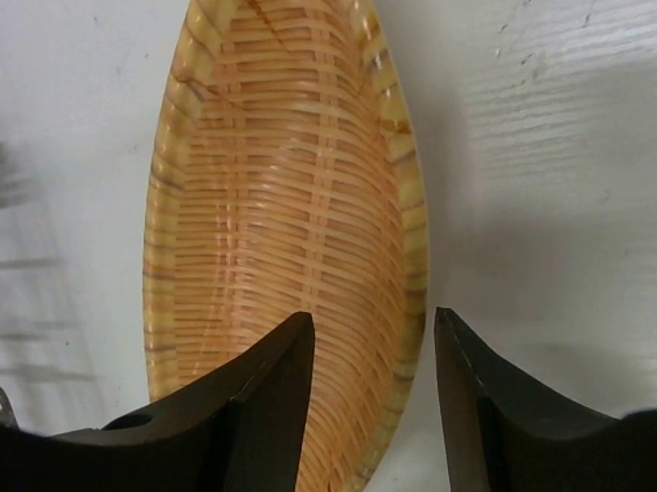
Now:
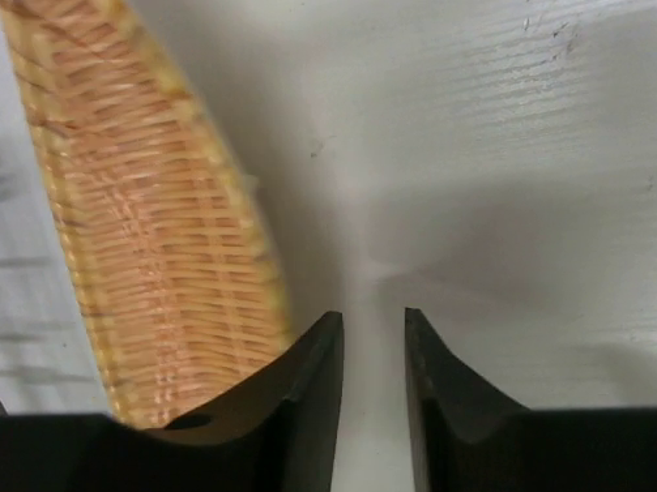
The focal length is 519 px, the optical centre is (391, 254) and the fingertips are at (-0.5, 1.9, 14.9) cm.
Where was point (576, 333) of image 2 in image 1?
[549, 333]
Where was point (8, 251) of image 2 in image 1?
[19, 252]
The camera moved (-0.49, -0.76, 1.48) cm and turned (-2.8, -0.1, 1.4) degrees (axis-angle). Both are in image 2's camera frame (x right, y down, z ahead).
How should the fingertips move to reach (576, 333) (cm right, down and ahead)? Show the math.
In image 1: (549, 333)
Lens distortion: small
With the camera's turn undone = (549, 333) rotated by (2.8, 0.1, -1.4) degrees = (551, 303)
Shift in y = 303 - 333 = -30 px
Pixels from centre = 303 - 254 = 49 px
Depth = (focal length * move down - pixels from centre * move ahead) / shift = (519 * (-0.76) - 49 * 1.48) / (-30) = (-394.44 - 72.52) / (-30) = -466.96 / (-30) = 15.6 cm
Right of the camera = (x - centre x) * depth / focal length = (576 - 391) * 15.6 / 519 = 5.6 cm
Down from the camera = (y - centre y) * depth / focal length = (333 - 254) * 15.6 / 519 = 2.4 cm
From the fingertips = (right, down, depth) - fingertips = (5.6, 2.4, 15.6) - (-0.5, 1.9, 14.9) = (6.1, 0.5, 0.7) cm
Between the fingers? no
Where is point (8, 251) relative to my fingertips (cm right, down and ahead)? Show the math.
In image 1: (19, 252)
Lens distortion: small
With the camera's turn undone = (19, 252) rotated by (2.8, 0.1, -1.4) degrees = (20, 236)
Shift in y = 236 - 251 = -15 px
Pixels from centre = 236 - 254 = -18 px
Depth = (focal length * move down - pixels from centre * move ahead) / shift = (519 * (-0.76) - (-18) * 1.48) / (-15) = (-394.44 - (-26.64)) / (-15) = -367.8 / (-15) = 24.5 cm
Right of the camera: about -18.4 cm
Down from the camera: about -0.1 cm
From the fingertips = (right, down, depth) - fingertips = (-18.4, -0.1, 24.5) - (-0.5, 1.9, 14.9) = (-17.9, -2.0, 9.6) cm
Between the fingers? no
